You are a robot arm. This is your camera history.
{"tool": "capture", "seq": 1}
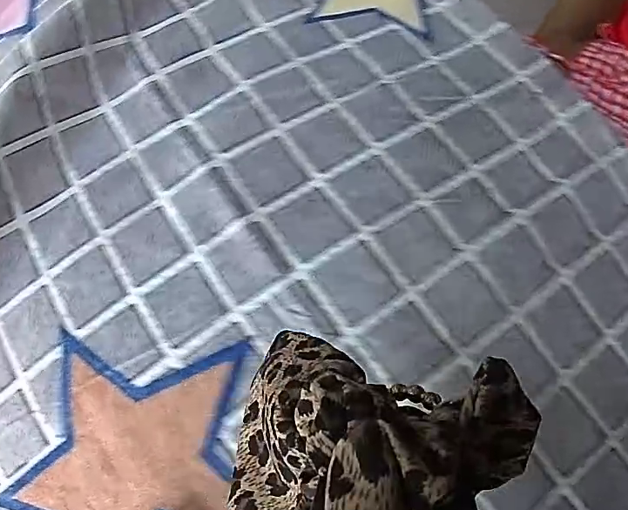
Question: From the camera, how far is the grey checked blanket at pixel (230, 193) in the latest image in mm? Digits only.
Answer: 293

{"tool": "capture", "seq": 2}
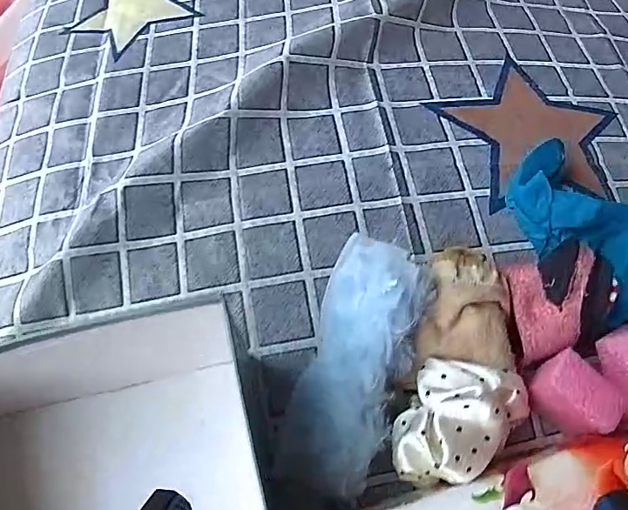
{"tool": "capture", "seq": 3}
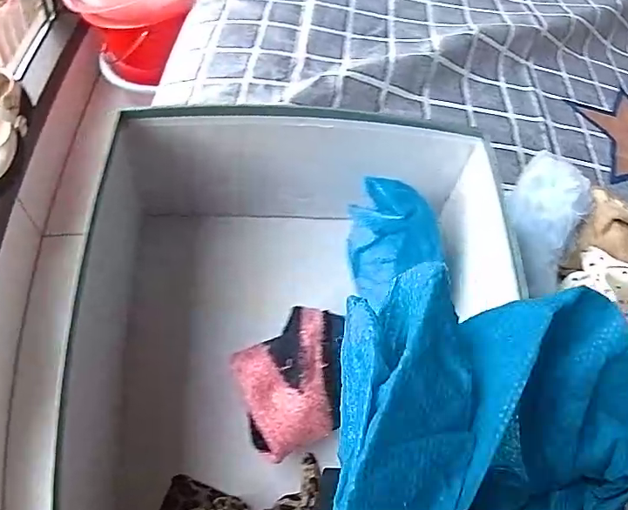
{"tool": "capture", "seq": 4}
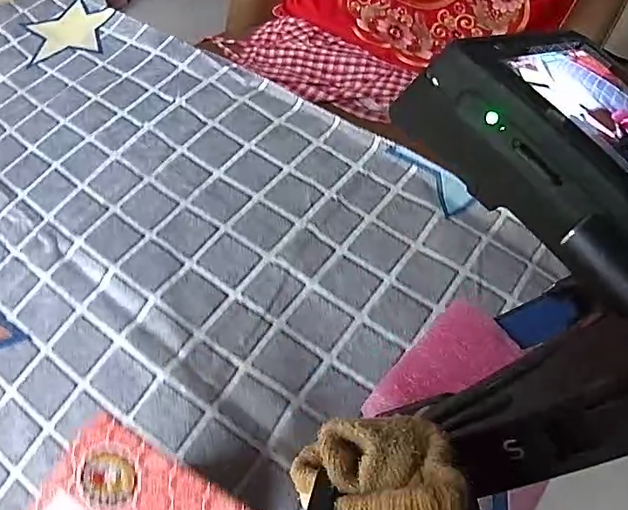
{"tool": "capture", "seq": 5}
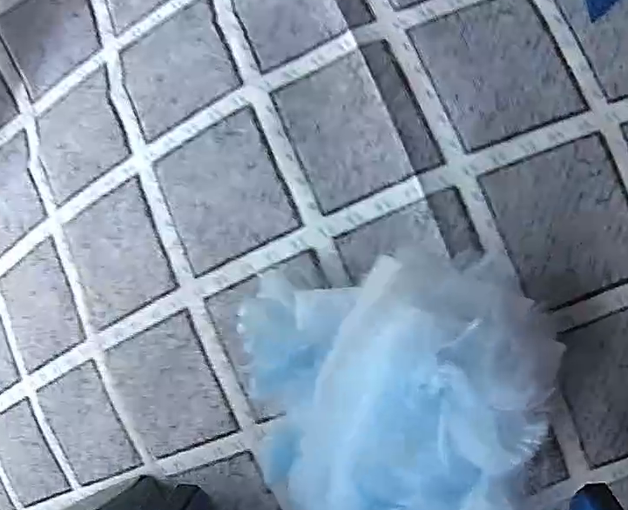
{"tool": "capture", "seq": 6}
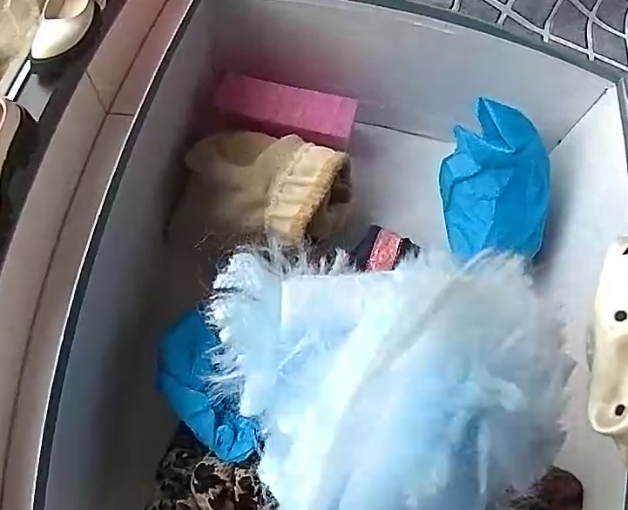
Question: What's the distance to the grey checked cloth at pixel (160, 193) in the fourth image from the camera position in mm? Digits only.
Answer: 423

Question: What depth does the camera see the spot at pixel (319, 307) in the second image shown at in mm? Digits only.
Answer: 322

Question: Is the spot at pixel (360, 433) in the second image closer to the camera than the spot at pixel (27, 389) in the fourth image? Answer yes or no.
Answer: Yes

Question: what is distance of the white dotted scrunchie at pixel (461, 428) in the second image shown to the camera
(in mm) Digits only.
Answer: 235

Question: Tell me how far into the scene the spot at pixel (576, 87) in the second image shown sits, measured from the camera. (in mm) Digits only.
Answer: 401

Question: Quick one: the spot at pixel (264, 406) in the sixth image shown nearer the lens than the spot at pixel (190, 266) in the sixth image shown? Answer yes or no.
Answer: Yes

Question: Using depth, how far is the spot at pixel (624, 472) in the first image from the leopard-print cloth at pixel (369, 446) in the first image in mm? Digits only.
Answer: 222

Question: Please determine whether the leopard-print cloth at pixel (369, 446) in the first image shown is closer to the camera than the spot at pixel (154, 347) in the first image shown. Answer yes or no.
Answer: Yes

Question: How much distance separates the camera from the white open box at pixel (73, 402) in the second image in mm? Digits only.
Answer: 298

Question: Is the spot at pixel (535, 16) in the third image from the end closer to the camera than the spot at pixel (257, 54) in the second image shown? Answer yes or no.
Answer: No

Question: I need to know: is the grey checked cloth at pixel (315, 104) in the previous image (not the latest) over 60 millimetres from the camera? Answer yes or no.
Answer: Yes

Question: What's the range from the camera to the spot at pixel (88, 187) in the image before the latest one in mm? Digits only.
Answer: 156

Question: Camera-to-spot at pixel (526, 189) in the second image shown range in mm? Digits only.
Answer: 316

